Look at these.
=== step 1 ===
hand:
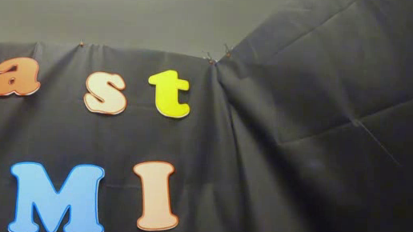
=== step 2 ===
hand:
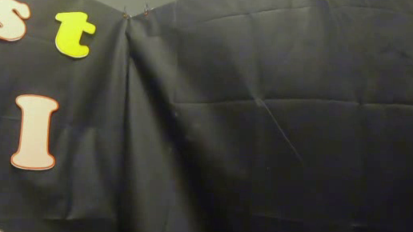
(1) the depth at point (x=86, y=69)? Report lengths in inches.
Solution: Point (x=86, y=69) sits about 39.0 inches away.
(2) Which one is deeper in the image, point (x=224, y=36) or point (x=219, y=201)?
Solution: That would be point (x=224, y=36).
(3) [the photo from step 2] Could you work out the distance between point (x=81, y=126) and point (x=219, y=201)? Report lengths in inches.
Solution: ~23.8 inches
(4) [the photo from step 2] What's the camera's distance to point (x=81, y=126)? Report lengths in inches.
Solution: Point (x=81, y=126) sits about 35.3 inches away.
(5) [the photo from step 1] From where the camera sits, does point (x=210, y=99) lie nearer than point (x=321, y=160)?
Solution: nope
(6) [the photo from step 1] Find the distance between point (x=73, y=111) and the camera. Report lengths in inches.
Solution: It's about 36.5 inches away.
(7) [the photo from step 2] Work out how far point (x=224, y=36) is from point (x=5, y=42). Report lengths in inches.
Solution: About 31.3 inches, straight-line.
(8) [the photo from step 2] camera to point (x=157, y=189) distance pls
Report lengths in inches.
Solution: Around 33.4 inches.
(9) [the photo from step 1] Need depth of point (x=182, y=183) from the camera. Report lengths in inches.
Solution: Around 39.1 inches.
